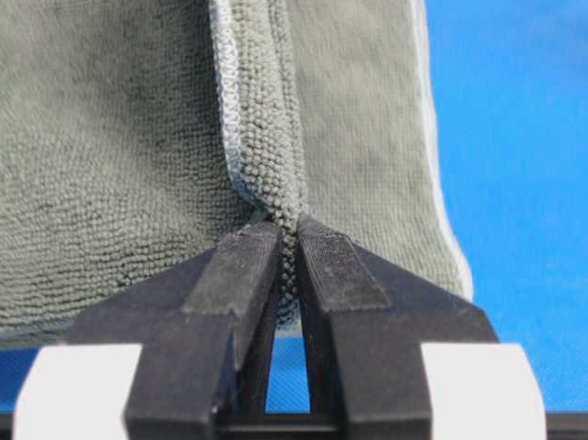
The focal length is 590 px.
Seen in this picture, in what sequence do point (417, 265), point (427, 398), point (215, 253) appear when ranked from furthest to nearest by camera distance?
point (417, 265)
point (215, 253)
point (427, 398)

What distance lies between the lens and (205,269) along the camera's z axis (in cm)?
10.8

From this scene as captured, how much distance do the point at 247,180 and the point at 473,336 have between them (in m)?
0.078

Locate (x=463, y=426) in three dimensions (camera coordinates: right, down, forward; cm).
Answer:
(1.9, 2.4, 6.8)

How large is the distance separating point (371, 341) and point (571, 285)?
0.564 ft

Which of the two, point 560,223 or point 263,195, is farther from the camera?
point 560,223

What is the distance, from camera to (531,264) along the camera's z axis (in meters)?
0.225

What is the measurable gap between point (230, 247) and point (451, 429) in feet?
0.208

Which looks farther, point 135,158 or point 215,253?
point 135,158

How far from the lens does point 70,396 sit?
2.82 inches

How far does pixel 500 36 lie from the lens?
0.245m

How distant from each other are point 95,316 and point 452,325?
54mm

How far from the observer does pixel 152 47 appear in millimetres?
208

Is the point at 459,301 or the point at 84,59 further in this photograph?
the point at 84,59

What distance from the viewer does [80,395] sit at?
2.83 inches

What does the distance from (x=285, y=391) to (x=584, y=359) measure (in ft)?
0.368

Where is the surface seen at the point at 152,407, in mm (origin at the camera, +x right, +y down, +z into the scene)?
(-17, 23, 72)

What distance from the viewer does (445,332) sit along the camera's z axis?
0.085 meters

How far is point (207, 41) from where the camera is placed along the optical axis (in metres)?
0.202

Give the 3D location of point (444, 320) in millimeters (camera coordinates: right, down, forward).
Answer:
(22, 15, 88)

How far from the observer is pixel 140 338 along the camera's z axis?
85 millimetres

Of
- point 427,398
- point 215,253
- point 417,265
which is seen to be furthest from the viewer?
point 417,265
